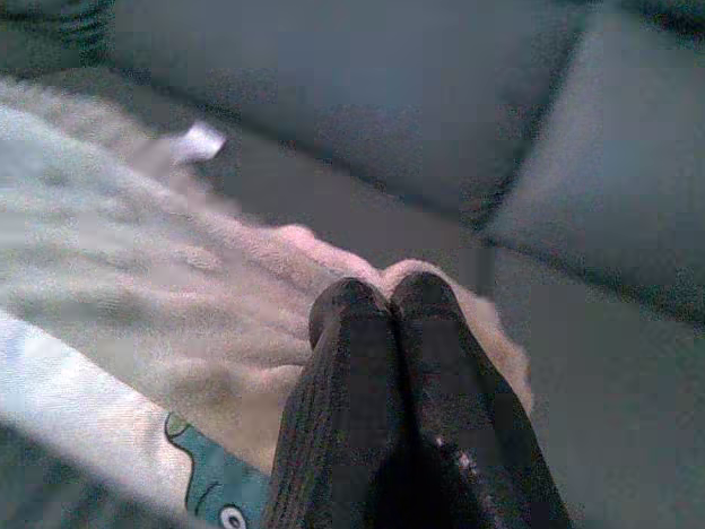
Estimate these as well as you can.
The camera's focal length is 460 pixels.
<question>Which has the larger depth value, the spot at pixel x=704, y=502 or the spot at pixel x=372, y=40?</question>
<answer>The spot at pixel x=372, y=40</answer>
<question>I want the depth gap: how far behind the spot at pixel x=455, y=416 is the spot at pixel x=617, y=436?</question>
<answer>30.3cm</answer>
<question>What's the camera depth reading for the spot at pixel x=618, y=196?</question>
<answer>49.2cm</answer>
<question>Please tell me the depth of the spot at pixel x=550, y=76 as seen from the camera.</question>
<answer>50.3cm</answer>
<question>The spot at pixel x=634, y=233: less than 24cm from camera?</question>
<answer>No</answer>
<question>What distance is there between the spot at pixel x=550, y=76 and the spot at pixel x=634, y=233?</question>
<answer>19.7cm</answer>
